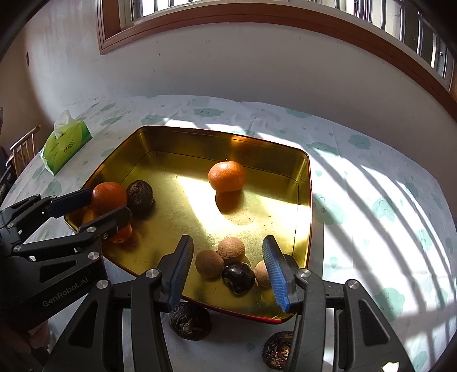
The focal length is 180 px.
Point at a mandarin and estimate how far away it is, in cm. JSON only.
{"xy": [226, 176], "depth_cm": 18.3}
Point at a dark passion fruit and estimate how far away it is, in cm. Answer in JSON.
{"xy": [238, 277], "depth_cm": 12.8}
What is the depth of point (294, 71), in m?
0.373
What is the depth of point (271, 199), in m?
0.201
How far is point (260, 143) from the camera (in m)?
0.200
